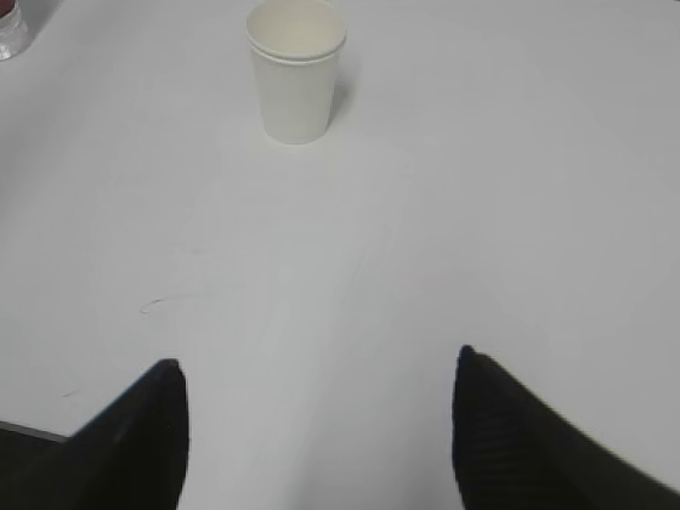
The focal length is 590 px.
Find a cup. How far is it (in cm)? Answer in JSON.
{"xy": [295, 35], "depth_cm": 47.3}
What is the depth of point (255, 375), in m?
0.366
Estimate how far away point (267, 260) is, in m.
0.414
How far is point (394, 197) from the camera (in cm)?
45.4
